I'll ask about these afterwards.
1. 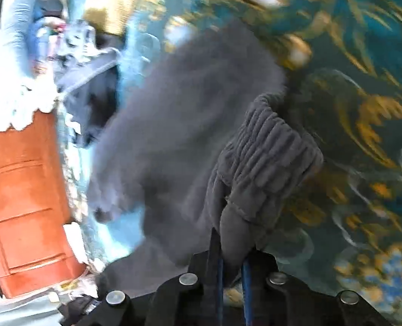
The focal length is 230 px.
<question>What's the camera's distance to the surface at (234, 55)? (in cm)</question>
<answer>20.8 cm from the camera.</answer>
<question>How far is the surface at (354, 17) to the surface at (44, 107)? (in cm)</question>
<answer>It comes to 150.9 cm.</answer>
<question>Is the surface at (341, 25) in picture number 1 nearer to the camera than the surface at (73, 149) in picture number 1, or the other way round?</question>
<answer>Pretty sure it's the surface at (341, 25) in picture number 1.</answer>
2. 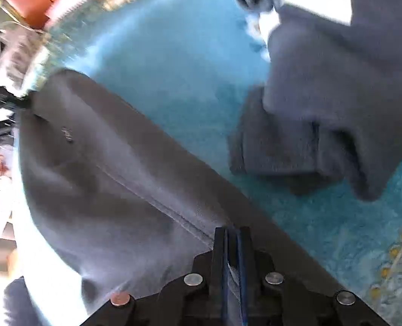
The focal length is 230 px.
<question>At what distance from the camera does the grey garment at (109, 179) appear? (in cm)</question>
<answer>The camera is 21.6 cm from the grey garment at (109, 179).</answer>
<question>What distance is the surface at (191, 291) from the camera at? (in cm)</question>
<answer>It's roughly 7.0 cm from the lens.</answer>
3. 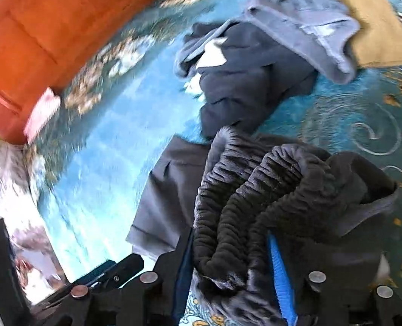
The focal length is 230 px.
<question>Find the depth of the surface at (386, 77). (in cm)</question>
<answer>The camera is 28.4 cm from the surface at (386, 77).</answer>
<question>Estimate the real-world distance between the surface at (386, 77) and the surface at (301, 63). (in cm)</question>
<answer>It comes to 16.2 cm.</answer>
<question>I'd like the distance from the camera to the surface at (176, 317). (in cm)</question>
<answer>About 6.4 cm from the camera.</answer>
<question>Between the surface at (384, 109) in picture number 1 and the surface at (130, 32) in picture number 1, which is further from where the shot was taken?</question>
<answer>That would be the surface at (130, 32) in picture number 1.</answer>
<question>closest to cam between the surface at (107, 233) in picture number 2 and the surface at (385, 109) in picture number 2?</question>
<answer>The surface at (385, 109) in picture number 2 is closer.</answer>
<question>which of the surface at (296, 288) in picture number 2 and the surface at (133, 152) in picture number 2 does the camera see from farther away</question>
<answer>That would be the surface at (133, 152) in picture number 2.</answer>
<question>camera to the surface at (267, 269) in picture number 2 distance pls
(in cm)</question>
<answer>The depth is 8.2 cm.</answer>
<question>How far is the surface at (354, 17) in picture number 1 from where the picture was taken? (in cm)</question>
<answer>Looks like 14.2 cm.</answer>
